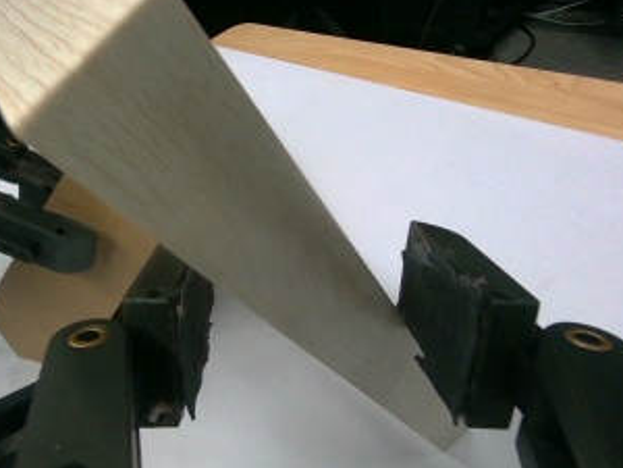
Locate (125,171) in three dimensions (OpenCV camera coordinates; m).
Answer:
(-0.023, -0.008, 0.054)

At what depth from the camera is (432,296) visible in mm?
88

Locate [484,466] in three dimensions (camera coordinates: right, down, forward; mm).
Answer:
(68, 92, 185)

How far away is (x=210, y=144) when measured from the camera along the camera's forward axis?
6.0 centimetres

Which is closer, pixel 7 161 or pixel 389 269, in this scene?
pixel 7 161

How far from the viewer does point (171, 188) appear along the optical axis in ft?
0.195

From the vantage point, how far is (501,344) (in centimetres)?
7.3

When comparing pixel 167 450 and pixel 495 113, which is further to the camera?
pixel 495 113

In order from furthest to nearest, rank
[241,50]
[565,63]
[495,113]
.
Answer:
[565,63]
[241,50]
[495,113]

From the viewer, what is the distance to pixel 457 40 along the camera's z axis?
1.509 metres

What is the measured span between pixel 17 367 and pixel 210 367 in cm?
12.8

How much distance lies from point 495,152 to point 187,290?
0.949ft

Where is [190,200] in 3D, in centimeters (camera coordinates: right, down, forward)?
(-1.7, -0.5, 6.2)

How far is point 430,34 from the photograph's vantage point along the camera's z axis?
4.926ft

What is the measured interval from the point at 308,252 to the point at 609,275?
0.705 ft

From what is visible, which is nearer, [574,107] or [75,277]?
[75,277]

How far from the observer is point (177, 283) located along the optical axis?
7.4cm

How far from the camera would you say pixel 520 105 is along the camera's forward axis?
38.3 centimetres

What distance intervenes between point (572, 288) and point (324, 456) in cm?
14.6

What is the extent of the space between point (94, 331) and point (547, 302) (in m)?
0.223

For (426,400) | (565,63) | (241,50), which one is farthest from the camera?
(565,63)

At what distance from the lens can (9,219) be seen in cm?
14.3

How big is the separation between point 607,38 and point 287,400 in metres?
1.776
